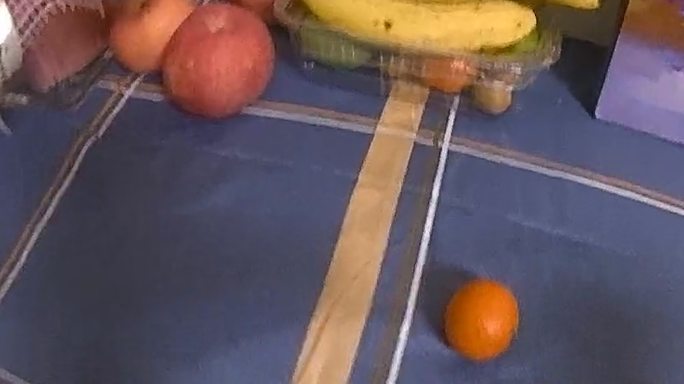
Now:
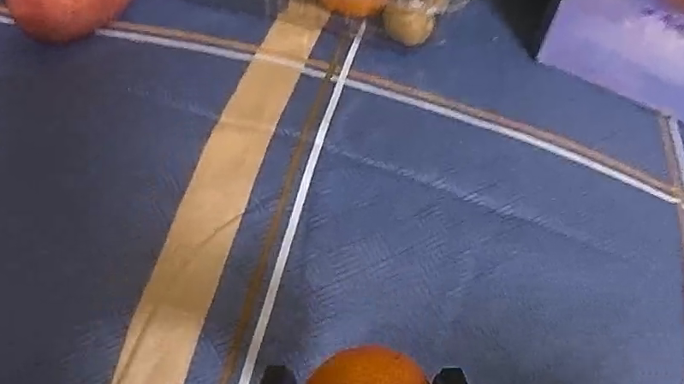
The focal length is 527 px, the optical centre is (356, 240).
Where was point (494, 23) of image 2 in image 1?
[557, 88]
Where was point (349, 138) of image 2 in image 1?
[456, 190]
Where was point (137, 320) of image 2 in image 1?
[311, 331]
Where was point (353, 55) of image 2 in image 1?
[452, 124]
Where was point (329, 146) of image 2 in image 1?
[442, 198]
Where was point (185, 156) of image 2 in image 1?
[335, 208]
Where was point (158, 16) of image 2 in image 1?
[294, 96]
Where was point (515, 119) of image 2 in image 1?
[579, 167]
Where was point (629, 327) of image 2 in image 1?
[673, 321]
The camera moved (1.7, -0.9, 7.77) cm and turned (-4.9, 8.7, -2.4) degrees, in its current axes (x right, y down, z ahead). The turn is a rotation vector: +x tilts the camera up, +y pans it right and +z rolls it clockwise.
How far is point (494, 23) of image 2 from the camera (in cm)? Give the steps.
Same point in image 1: (557, 88)
Lens distortion: too large to triangulate
Depth ~ 29.4 cm
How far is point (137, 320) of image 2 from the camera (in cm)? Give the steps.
Same point in image 1: (311, 331)
Lens distortion: too large to triangulate
Depth ~ 17.9 cm
